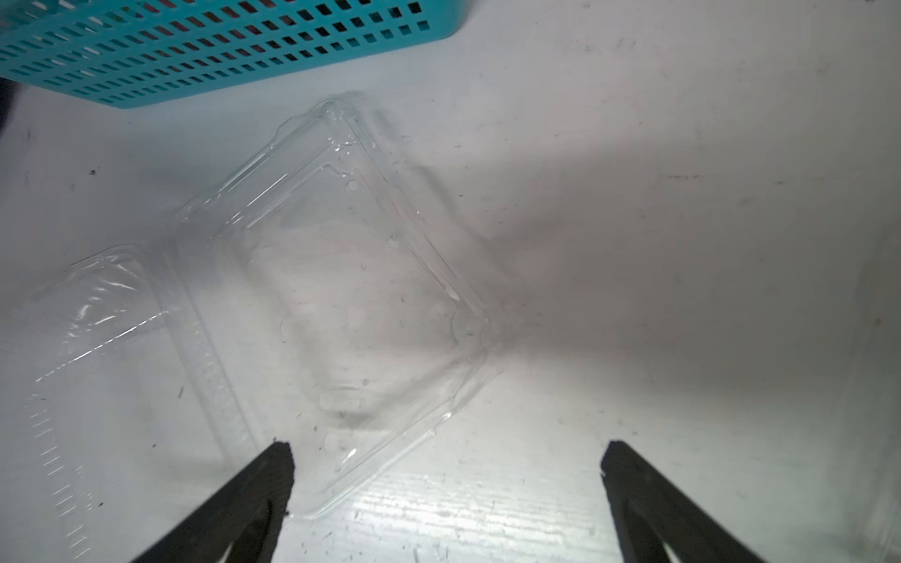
Is the teal basket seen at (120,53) beyond where the jaws end up after a 30 centimetres advance along their pointing direction? (Y/N)
N
Which direction, left or right, aligns the end effector with the teal basket?
left
